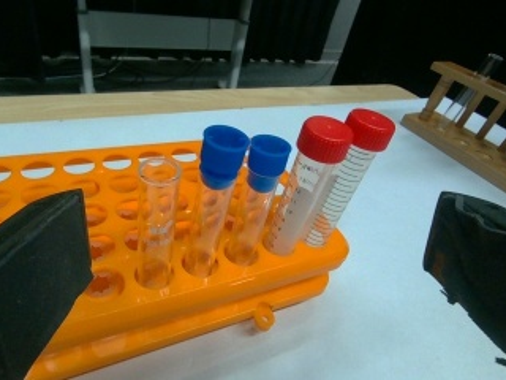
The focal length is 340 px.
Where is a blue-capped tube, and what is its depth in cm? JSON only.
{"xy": [269, 148], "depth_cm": 13.4}
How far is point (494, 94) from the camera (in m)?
0.362
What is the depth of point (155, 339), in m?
0.163
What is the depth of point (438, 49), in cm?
109.3
